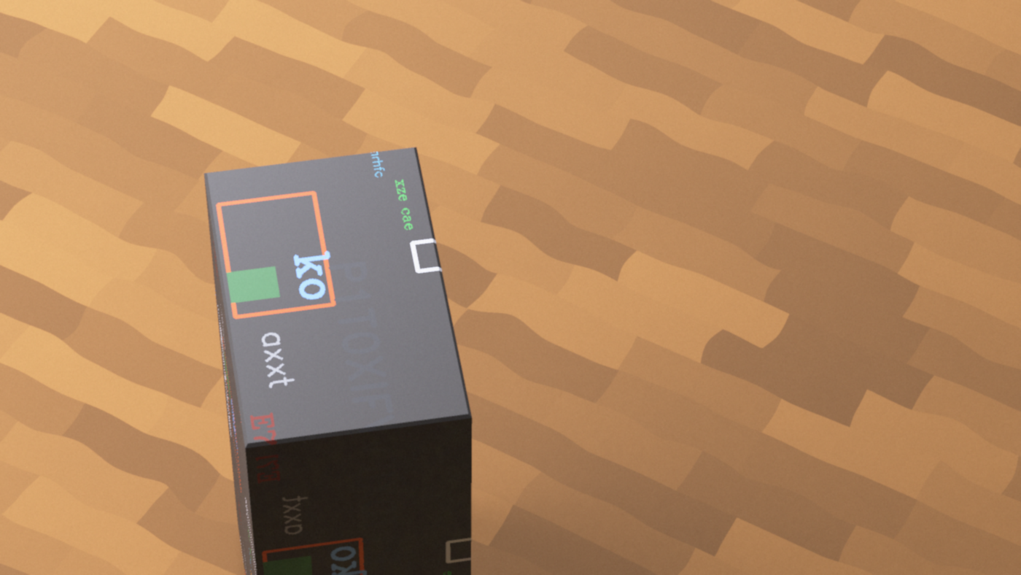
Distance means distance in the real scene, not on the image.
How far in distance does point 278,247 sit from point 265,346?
3.2 centimetres

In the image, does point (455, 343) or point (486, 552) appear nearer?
point (455, 343)

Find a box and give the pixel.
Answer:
[340, 369]

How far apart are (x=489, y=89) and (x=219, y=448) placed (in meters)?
0.173

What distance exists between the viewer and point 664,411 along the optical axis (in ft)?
3.314

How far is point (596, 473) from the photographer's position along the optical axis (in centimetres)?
99.5

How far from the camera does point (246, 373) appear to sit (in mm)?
808

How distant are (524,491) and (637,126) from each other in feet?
0.508

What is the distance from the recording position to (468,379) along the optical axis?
101.7 cm

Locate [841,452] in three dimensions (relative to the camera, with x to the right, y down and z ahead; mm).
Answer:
(104, 52, 1001)

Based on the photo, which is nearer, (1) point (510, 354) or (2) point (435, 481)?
(2) point (435, 481)

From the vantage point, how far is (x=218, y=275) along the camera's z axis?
83.6 centimetres

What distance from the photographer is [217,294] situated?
0.868 m

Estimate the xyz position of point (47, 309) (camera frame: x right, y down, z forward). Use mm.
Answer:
(-149, 7, 1032)

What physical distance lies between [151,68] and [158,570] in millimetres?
205

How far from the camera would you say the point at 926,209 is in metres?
1.062

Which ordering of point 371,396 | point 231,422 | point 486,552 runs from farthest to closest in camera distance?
1. point 486,552
2. point 231,422
3. point 371,396

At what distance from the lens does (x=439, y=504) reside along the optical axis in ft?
2.719
